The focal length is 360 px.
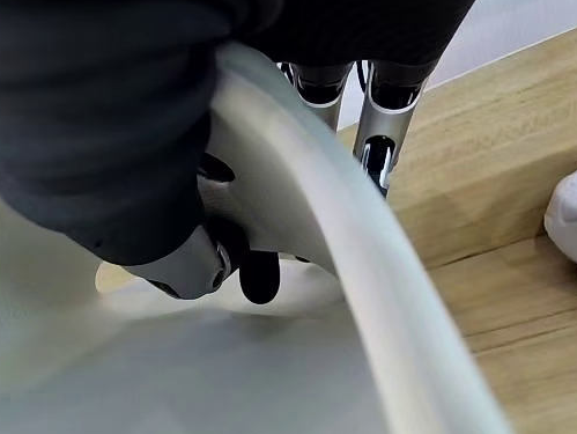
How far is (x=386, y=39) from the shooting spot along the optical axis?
0.245ft

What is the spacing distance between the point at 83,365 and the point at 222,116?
5.00 inches

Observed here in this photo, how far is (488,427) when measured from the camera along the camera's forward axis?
0.166ft

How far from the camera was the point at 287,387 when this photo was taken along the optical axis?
0.13 metres

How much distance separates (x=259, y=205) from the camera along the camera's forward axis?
9.1 cm

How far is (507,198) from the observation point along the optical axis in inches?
9.26

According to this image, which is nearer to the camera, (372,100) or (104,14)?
(104,14)

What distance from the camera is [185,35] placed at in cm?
5.0

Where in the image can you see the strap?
(337, 228)

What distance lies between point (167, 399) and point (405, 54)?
0.435 ft

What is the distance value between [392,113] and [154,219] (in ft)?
0.27

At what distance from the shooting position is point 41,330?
0.14 meters

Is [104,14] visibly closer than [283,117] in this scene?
Yes

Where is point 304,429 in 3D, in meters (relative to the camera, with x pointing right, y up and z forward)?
(0.005, -0.067, 0.110)

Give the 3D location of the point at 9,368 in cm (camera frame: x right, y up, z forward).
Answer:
(-10.3, -5.6, 13.1)

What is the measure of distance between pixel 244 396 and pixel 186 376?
2.7 centimetres

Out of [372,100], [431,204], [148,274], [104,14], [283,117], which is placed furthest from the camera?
[431,204]

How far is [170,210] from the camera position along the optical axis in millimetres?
73
